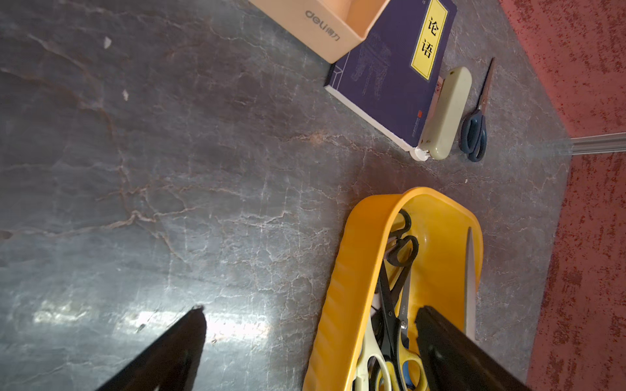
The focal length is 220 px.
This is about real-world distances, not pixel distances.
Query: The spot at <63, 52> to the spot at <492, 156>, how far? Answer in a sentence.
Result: Measured in 3D, the distance from the spot at <63, 52> to the spot at <492, 156> is 20.8 inches.
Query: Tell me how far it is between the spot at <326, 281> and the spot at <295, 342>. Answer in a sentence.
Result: distance from the spot at <326, 281> to the spot at <295, 342> is roughly 2.4 inches
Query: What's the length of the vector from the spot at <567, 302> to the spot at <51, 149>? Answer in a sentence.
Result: The spot at <567, 302> and the spot at <51, 149> sit about 37.3 inches from each other.
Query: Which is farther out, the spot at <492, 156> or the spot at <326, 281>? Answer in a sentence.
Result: Of the spot at <492, 156> and the spot at <326, 281>, the camera is farther from the spot at <492, 156>.
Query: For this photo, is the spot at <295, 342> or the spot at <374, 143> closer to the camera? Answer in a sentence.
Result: In the comparison between the spot at <295, 342> and the spot at <374, 143>, the closer to the camera is the spot at <295, 342>.
